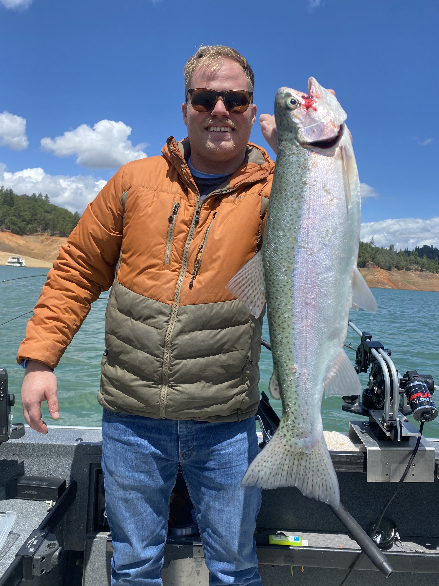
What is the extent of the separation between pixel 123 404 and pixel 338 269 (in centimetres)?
121

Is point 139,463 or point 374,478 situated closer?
point 139,463

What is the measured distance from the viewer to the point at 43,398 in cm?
203

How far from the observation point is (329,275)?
5.21ft

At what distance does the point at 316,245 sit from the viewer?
1.59 meters

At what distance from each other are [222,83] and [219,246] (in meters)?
0.84

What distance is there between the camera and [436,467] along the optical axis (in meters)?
2.59

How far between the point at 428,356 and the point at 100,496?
13.0 metres

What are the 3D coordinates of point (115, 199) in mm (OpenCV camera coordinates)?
(-554, -499, 2133)

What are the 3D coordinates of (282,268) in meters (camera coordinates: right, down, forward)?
(0.27, -0.10, 1.67)

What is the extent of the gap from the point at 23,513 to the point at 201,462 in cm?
163

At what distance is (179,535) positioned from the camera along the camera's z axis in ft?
8.82

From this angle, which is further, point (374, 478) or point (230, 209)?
point (374, 478)

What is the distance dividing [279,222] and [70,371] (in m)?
9.20

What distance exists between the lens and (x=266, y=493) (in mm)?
2902

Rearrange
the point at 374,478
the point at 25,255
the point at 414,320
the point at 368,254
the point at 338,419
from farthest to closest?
the point at 25,255 → the point at 414,320 → the point at 368,254 → the point at 338,419 → the point at 374,478

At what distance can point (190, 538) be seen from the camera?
2.66 m

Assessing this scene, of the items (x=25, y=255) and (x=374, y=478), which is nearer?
(x=374, y=478)

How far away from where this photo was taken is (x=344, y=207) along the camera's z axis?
156 cm

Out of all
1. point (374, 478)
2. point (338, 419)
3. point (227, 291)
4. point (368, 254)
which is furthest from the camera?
point (368, 254)

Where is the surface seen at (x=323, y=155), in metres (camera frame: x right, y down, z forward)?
(0.42, -0.56, 1.62)

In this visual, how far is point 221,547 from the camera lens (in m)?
2.02

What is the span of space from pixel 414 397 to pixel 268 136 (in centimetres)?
179
